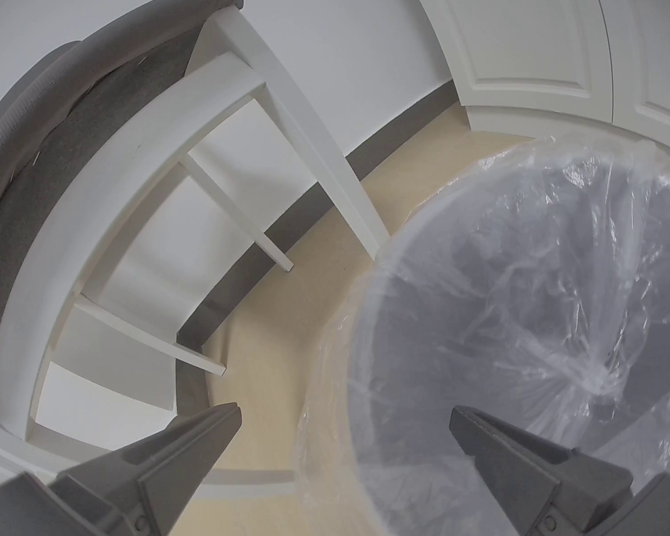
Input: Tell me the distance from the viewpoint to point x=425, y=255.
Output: Point x=425, y=255 lies at roughly 0.124 meters from the camera.
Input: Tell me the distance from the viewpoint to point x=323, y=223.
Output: Point x=323, y=223 lies at roughly 0.683 meters from the camera.
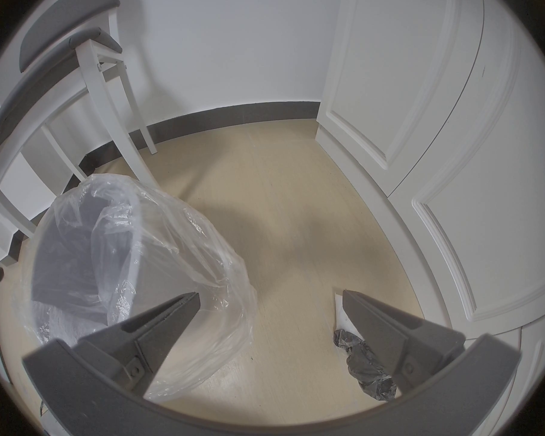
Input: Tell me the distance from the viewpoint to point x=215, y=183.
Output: Point x=215, y=183 lies at roughly 0.449 meters from the camera.
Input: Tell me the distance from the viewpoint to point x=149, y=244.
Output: Point x=149, y=244 lies at roughly 0.104 meters from the camera.
